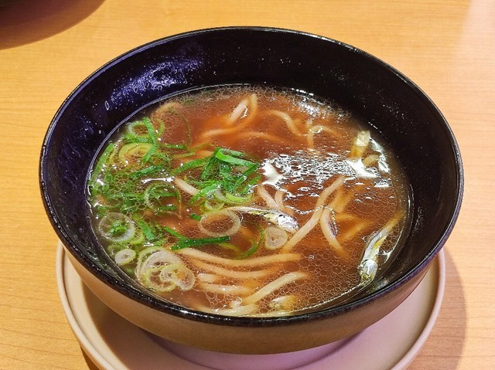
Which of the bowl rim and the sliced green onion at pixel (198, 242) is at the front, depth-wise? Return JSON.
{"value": "bowl rim"}
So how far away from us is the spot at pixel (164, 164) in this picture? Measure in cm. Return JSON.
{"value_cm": 34.5}
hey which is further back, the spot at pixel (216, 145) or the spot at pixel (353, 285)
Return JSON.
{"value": "spot at pixel (216, 145)"}
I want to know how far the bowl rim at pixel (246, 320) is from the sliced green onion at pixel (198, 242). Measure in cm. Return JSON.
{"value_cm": 6.8}
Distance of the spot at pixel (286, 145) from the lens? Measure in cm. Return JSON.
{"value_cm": 35.8}
